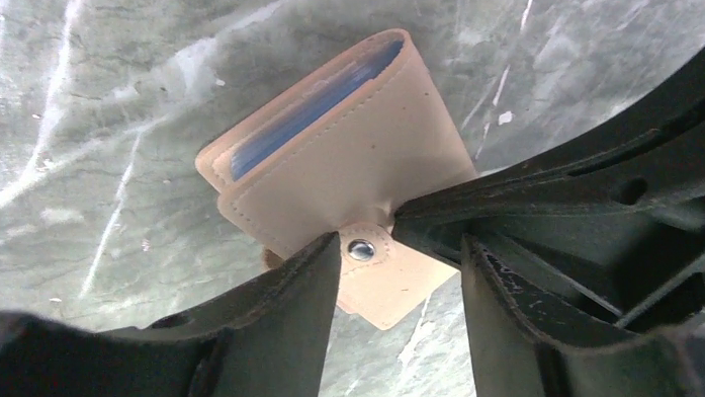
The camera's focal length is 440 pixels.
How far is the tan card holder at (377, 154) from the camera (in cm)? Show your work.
Actual size ≈ 7.4 cm
Edge pixels: (273, 252), (455, 129)
Size in the image = √((455 - 273)² + (252 - 129)²) = 220 px
Depth = focal length · actual size / size in the image = 440 · 7.4 / 220 = 14.8 cm
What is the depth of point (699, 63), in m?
0.12
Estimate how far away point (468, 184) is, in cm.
14.9
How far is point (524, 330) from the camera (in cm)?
7.0
